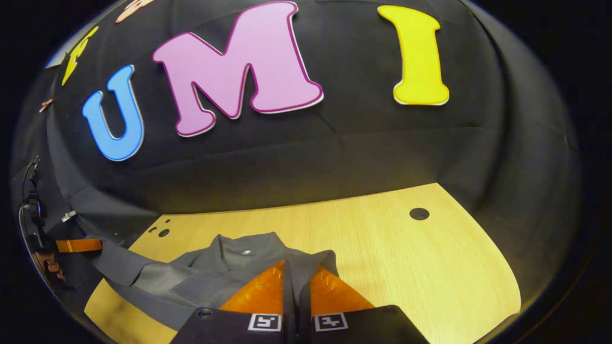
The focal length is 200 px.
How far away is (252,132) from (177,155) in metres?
0.233

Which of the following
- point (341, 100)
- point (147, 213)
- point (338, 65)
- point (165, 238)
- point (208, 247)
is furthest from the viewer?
point (147, 213)

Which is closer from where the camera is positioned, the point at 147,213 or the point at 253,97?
the point at 253,97

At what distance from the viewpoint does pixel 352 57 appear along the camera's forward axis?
318 millimetres

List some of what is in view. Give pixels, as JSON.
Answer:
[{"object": "garment", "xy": [194, 277]}]

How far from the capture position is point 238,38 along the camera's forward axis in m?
0.281

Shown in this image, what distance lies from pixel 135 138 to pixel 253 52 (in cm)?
41.6

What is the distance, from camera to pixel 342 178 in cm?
51.1

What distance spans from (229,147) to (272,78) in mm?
210

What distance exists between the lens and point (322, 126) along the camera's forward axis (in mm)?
412

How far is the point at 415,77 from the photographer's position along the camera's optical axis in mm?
332

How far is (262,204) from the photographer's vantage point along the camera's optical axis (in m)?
0.575

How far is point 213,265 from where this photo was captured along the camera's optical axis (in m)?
0.373

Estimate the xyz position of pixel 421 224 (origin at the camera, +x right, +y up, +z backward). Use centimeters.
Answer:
(28.5, -14.0, -39.7)

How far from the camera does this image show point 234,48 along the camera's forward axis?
0.963 feet

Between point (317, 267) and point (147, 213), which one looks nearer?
point (317, 267)

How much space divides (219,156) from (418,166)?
543 mm

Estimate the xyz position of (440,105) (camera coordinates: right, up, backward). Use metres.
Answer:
(0.340, 0.192, -0.369)
